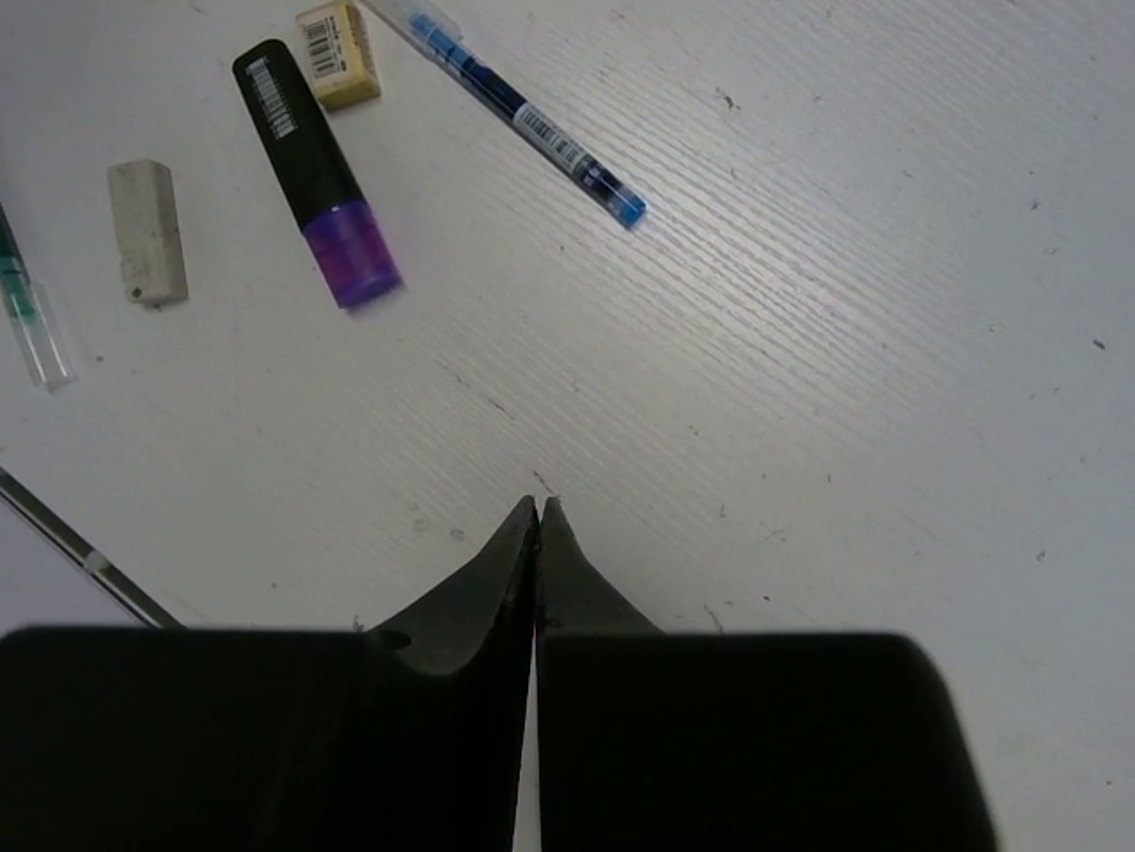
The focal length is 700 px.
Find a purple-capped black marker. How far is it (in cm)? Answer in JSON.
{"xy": [332, 213], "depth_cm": 25.4}
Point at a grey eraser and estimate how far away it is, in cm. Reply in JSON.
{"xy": [144, 208], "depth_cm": 27.1}
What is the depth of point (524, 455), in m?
0.263
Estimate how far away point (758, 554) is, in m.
0.251
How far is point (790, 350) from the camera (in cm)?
24.6
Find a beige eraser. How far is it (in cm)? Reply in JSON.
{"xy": [341, 63], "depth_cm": 25.5}
